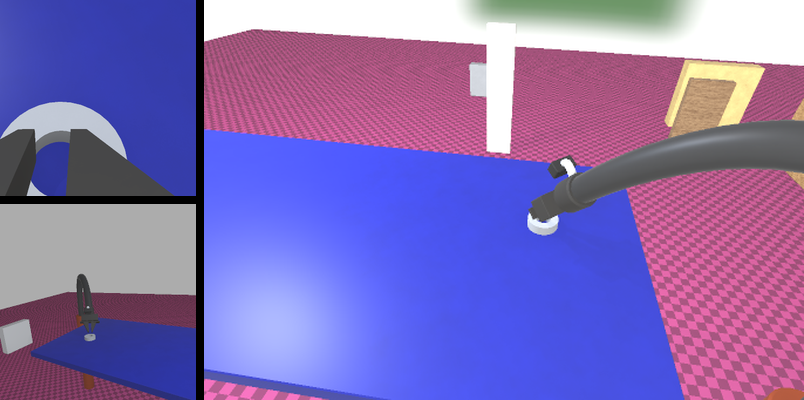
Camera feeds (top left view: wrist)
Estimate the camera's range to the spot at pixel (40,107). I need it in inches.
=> 5.5 in.
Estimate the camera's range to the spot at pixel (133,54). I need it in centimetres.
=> 18.6 cm.
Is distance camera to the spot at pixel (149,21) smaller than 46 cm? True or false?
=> True.
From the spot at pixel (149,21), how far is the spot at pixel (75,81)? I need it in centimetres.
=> 7.4 cm.
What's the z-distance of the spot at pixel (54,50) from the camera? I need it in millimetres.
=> 178 mm.
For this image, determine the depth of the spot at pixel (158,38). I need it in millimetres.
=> 195 mm.
